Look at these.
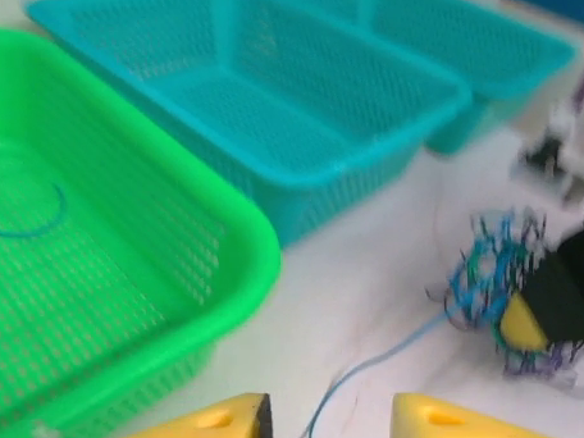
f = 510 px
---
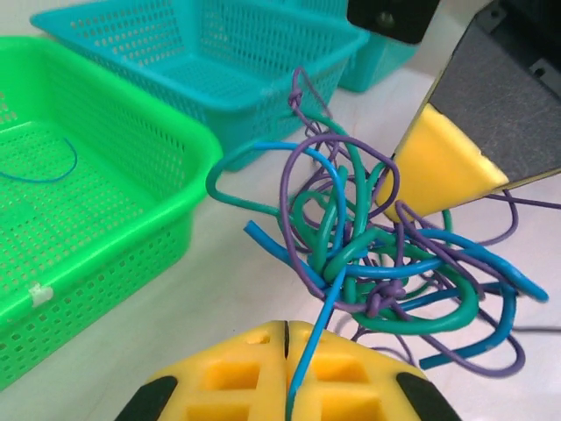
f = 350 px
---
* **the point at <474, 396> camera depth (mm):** 227
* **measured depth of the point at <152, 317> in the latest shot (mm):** 258
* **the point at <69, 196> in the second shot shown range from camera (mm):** 339
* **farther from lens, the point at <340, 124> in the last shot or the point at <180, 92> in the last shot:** point at <340, 124> in the last shot
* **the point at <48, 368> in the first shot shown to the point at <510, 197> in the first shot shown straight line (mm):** 447
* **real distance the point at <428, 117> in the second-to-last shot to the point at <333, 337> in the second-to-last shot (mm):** 190
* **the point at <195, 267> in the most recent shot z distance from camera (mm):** 292
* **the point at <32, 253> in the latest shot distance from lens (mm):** 289
